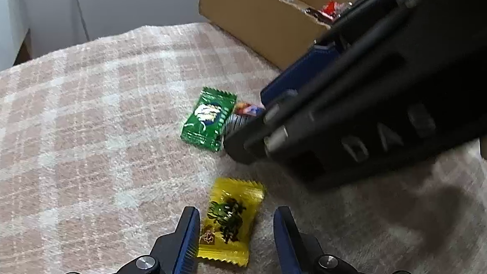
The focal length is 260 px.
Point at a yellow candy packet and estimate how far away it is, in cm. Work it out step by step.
Pixel: (228, 222)
Endpoints: (205, 214), (253, 226)
Apparent span = √((253 - 205)² + (226 - 214)²) = 49 px
Real span ≈ 2.5 cm
Depth = focal length · real span / apparent span = 260 · 2.5 / 49 = 13.3 cm
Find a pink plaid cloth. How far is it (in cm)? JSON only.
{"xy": [54, 142], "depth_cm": 13.6}
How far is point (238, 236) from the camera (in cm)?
12.1
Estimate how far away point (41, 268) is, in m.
0.09
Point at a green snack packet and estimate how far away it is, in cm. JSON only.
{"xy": [208, 119], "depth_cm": 16.0}
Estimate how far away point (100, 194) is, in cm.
12.6
